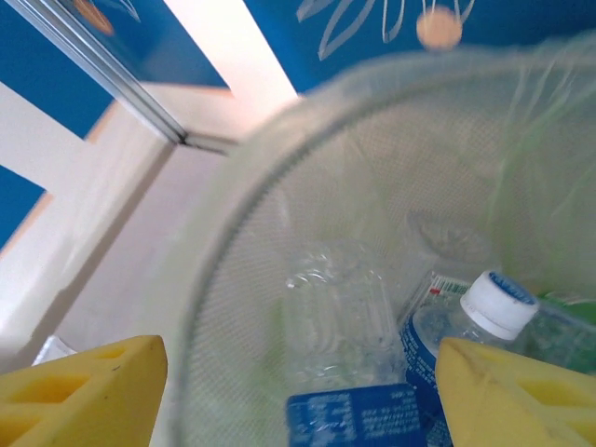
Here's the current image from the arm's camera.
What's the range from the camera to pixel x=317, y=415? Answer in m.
About 0.152 meters from the camera.
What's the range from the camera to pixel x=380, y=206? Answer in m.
About 0.225 meters from the camera.
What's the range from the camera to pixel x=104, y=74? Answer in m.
About 0.644 meters from the camera.
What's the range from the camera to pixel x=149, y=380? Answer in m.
About 0.085 meters from the camera.
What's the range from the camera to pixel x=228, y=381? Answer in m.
About 0.180 meters from the camera.
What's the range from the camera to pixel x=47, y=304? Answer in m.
About 0.688 meters from the camera.
